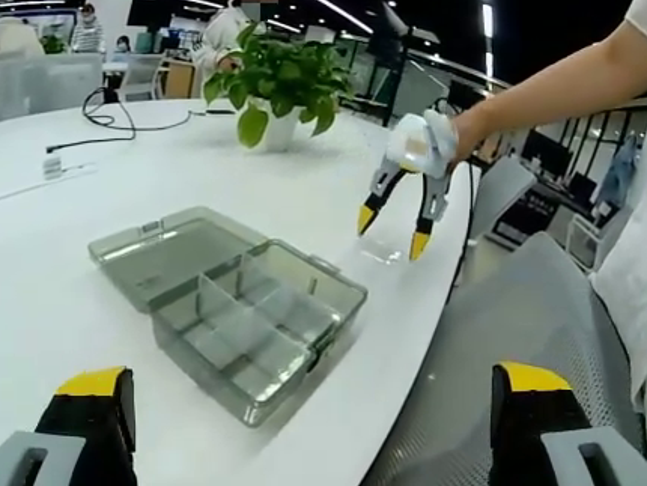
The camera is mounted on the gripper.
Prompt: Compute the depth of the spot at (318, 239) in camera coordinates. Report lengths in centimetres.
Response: 45.5

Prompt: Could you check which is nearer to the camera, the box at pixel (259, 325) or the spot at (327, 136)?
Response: box at pixel (259, 325)

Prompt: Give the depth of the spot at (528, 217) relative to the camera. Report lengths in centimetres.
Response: 246.3

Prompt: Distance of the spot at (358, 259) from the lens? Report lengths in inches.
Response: 17.2

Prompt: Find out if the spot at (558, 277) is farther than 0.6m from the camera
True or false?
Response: false

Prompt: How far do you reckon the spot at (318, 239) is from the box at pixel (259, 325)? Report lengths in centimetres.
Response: 24.2

